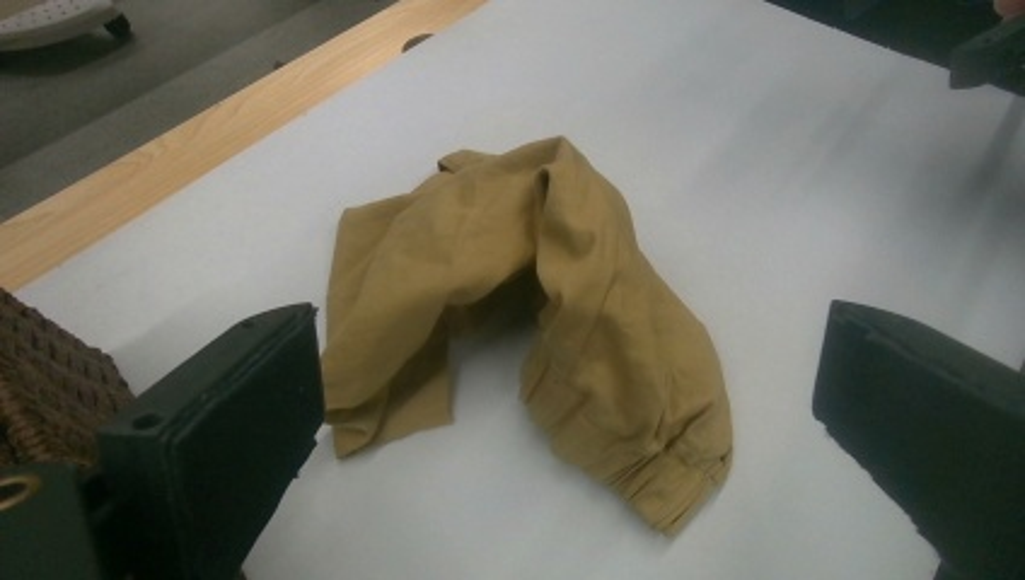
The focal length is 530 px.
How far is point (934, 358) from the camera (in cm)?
7.0
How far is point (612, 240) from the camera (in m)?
0.22
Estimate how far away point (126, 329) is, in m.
0.32
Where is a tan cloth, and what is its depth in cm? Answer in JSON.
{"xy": [506, 235], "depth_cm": 24.4}
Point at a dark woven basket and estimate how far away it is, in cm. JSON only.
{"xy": [66, 392], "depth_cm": 22.6}
